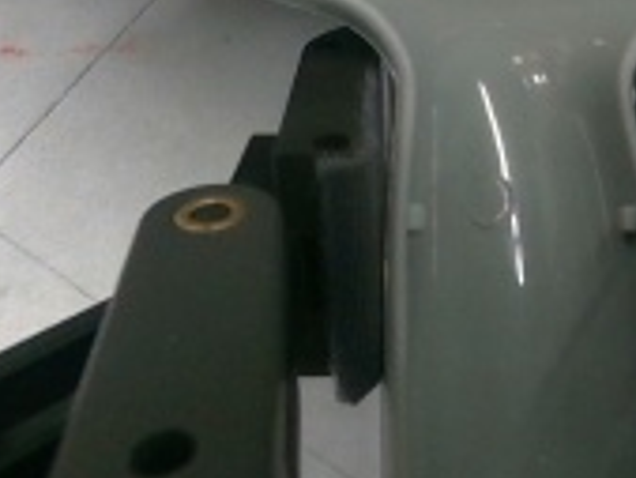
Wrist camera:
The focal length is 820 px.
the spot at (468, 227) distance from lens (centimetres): 9.1
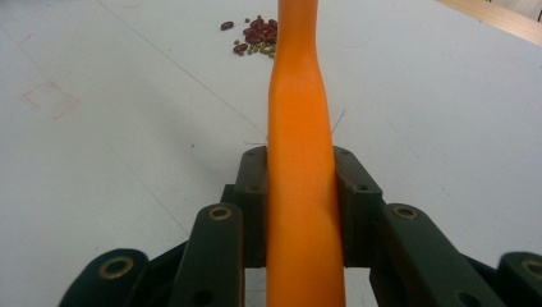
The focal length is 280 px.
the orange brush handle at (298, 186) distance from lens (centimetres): 8.7
